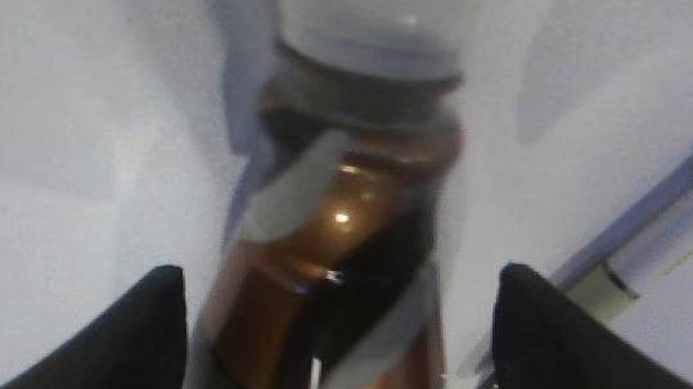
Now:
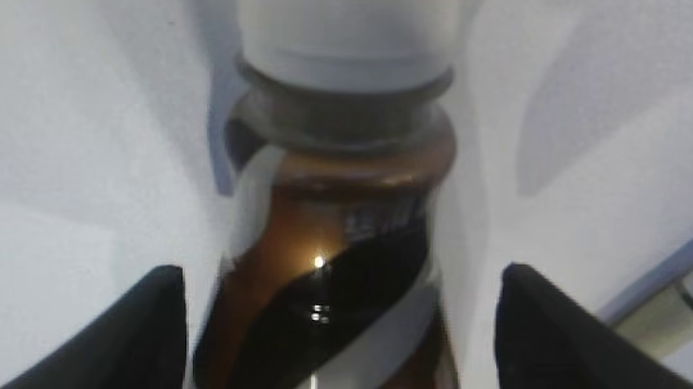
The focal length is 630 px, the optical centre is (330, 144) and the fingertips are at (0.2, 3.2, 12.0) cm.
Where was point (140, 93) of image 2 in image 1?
[155, 67]
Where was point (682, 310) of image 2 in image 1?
[610, 288]
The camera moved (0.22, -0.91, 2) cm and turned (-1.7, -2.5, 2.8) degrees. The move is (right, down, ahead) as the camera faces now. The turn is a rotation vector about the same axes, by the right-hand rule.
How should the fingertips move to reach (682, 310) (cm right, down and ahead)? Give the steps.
In image 1: (610, 288)
Lens distortion: small
Without the rotation = (610, 288) rotated by (1.7, 2.5, -2.8) degrees = (648, 257)
Parallax in y = 257 - 310 = -53 px
Pixels from centre = 257 - 144 = 113 px
Depth = (focal length * move down - pixels from centre * move ahead) / parallax = (630 * (-0.91) - 113 * 2) / (-53) = (-573.3 - 226) / (-53) = -799.3 / (-53) = 15.1 cm
Right of the camera ~ 8.3 cm
Down from the camera ~ 3.9 cm
Offset = (right, down, depth) - fingertips = (8.3, 3.9, 15.1) - (0.2, 3.2, 12.0) = (8.1, 0.7, 3.1) cm
Is that point where the fingertips would close? no
